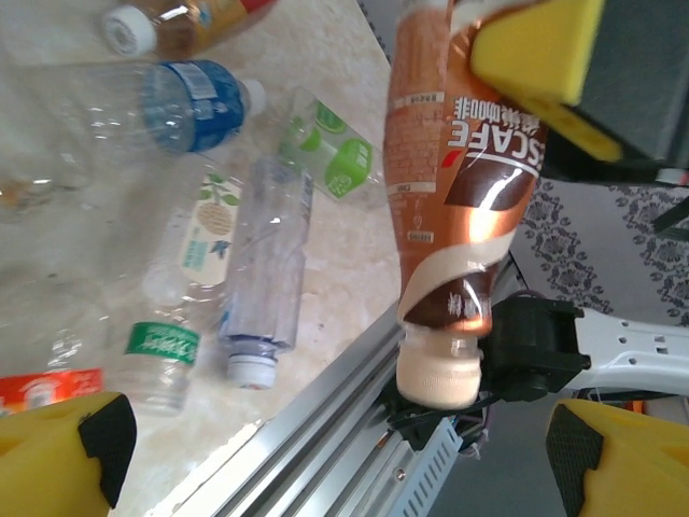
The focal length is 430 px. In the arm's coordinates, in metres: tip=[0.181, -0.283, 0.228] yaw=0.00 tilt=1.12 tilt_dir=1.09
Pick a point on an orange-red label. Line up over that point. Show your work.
Orange-red label: at (23, 392)
Going straight down, the gripper lands at: (76, 448)
Error right in the picture ~ -0.039 m
Error up in the picture ~ 0.019 m
Picture right, in the arm's axes = (cos(yaw), sin(yaw)) = (cos(0.00), sin(0.00)) = (1.000, 0.000)
Picture up, in the arm's axes = (-sin(yaw), cos(yaw)) = (0.000, 1.000)
Move = error right * picture right + error up * picture up = -0.039 * (1.000, 0.000) + 0.019 * (0.000, 1.000) = (-0.039, 0.019) m
Goal = tip + move = (0.181, -0.283) + (-0.039, 0.019) = (0.142, -0.264) m
Distance to move = sqrt((-0.039)**2 + 0.019**2) = 0.043 m
Lined up already (within 0.02 m)? 0.043 >= 0.02, so no
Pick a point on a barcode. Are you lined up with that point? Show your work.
Barcode: at (201, 88)
Going straight down, the gripper lands at: (76, 448)
Error right in the picture ~ 0.003 m
Error up in the picture ~ 0.223 m
Picture right, in the arm's axes = (cos(yaw), sin(yaw)) = (cos(0.00), sin(0.00)) = (1.000, 0.000)
Picture up, in the arm's axes = (-sin(yaw), cos(yaw)) = (0.000, 1.000)
Move = error right * picture right + error up * picture up = 0.003 * (1.000, 0.000) + 0.223 * (0.000, 1.000) = (0.003, 0.223) m
Goal = tip + move = (0.181, -0.283) + (0.003, 0.223) = (0.184, -0.060) m
Distance to move = sqrt(0.003**2 + 0.223**2) = 0.223 m
Lined up (within 0.02 m)? 0.223 >= 0.02, so no
